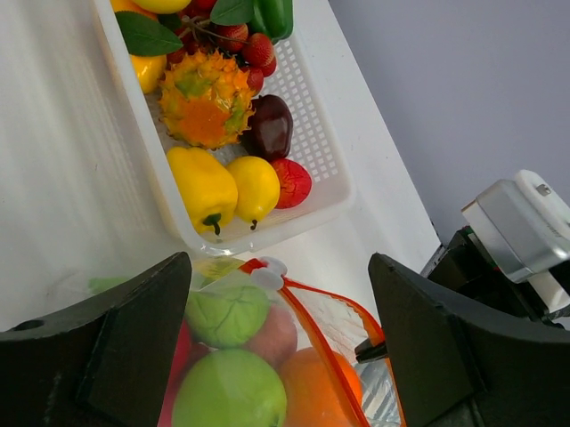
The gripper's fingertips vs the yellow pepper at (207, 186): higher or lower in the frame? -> Lower.
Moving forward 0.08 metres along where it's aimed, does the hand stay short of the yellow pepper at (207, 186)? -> Yes.
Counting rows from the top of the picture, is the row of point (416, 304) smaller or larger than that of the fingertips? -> Larger.
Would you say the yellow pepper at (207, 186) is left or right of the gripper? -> Left.
